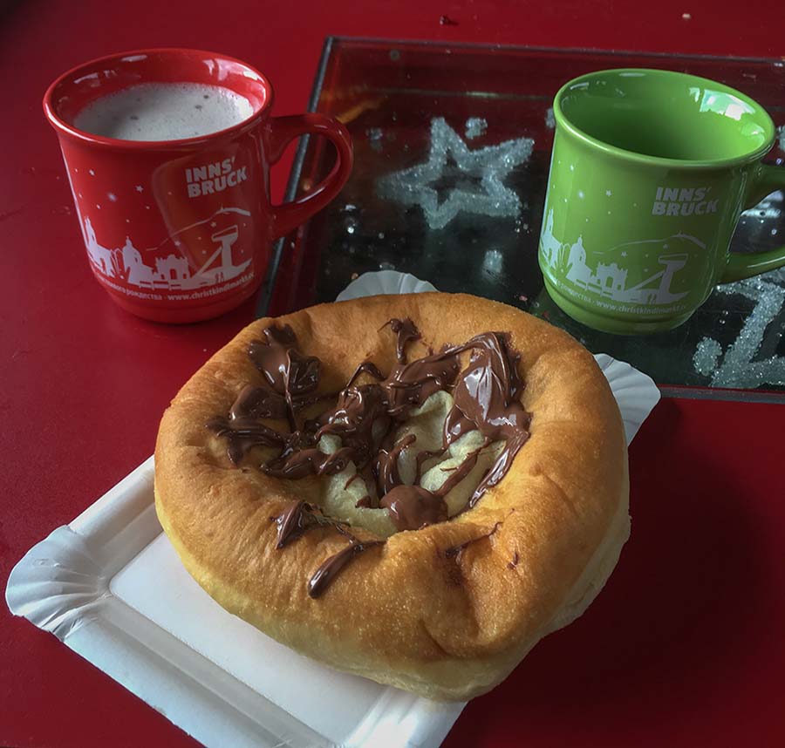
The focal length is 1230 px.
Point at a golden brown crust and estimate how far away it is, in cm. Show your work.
Pixel: (413, 568)
Edge pixels: (159, 513), (626, 509)
Size in pixels = √((626 - 159)² + (513 - 509)²) = 467 px
Actual size ≈ 14.1 cm
Distance = focal length · actual size / size in pixels = 1230 · 14.1 / 467 = 37.1 cm
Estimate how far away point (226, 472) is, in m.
0.38
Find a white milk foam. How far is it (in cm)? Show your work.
Pixel: (164, 111)
Edge pixels: (75, 118), (249, 105)
Size in pixels = √((249 - 75)² + (118 - 105)²) = 174 px
Actual size ≈ 6.6 cm
Distance = focal length · actual size / size in pixels = 1230 · 6.6 / 174 = 46.7 cm
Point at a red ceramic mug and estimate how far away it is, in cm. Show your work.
Pixel: (182, 187)
Edge pixels: (88, 62), (255, 289)
Size in pixels = √((255 - 88)² + (289 - 62)²) = 282 px
Actual size ≈ 10.5 cm
Distance = focal length · actual size / size in pixels = 1230 · 10.5 / 282 = 45.8 cm
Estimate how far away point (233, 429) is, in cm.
39.6
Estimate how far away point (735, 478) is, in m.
0.44
